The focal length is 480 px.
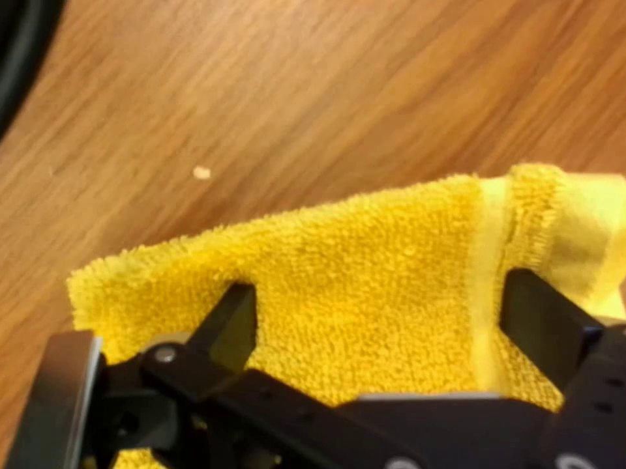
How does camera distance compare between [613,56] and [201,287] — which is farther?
[613,56]

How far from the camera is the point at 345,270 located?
5.95 inches

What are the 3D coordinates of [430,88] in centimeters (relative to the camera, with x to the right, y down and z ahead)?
(4.1, -5.1, 17.0)

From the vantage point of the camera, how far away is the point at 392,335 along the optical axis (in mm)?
160

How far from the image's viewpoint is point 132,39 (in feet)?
0.495

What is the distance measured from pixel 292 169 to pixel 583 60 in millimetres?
114

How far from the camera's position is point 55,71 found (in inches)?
5.80

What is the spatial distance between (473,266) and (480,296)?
0.45 inches

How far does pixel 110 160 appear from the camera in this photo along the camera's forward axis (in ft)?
0.496

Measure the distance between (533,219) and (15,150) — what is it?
16.3cm

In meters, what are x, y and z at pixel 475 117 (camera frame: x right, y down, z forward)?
(0.058, -0.042, 0.174)

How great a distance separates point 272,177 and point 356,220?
35mm

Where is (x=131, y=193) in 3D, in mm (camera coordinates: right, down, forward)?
(-59, -13, 153)

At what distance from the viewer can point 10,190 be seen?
14.6 cm

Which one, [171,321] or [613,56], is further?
[613,56]

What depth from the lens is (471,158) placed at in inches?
6.86

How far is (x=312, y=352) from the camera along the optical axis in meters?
0.156

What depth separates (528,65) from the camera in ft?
0.576

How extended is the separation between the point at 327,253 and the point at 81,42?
4.02 inches

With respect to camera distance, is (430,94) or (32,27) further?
(430,94)
